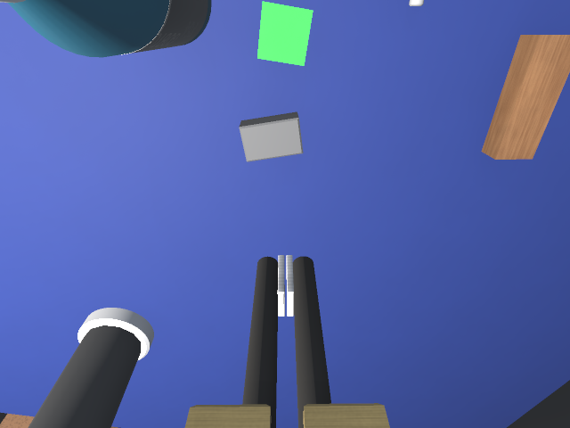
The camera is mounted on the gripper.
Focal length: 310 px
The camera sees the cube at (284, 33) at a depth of 220 millimetres.
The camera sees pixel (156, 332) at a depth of 425 millimetres.
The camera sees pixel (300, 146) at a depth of 273 millimetres.
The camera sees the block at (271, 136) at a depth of 268 millimetres.
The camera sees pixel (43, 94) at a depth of 268 millimetres.
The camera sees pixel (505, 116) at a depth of 274 millimetres.
